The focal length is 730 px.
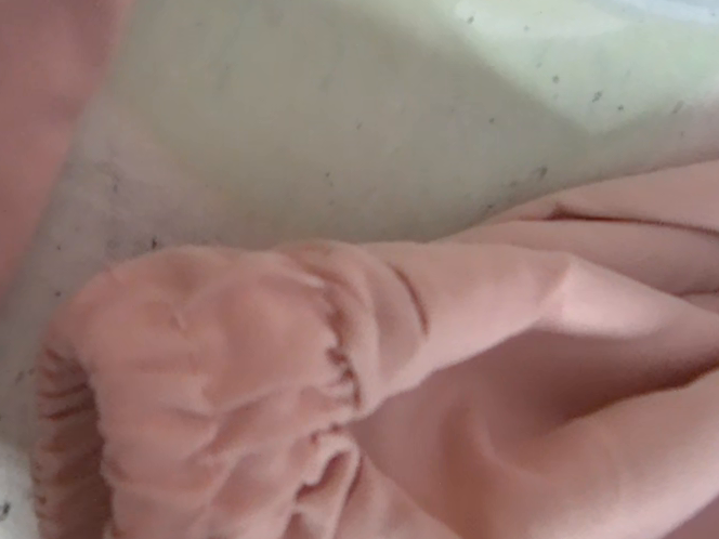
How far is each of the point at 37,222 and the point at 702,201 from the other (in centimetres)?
13.7

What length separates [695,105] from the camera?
0.597 feet

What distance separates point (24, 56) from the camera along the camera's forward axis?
77 mm

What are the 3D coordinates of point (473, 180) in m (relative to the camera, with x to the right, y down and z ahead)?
(0.019, -0.016, 0.144)

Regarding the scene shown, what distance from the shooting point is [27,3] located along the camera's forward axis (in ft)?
0.246

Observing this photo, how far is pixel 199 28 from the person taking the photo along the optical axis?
0.324 feet

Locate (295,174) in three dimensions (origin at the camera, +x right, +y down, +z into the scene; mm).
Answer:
(-11, -14, 118)

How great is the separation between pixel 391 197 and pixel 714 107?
3.63 inches

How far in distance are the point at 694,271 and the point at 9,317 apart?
5.46 inches

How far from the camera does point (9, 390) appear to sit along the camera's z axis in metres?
0.097

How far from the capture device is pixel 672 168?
17.4cm

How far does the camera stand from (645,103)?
0.559 feet

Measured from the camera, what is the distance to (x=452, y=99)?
135 millimetres

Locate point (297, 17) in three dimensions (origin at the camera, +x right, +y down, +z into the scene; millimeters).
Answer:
(-10, -35, 109)

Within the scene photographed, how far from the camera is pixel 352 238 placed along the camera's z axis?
13.0 cm
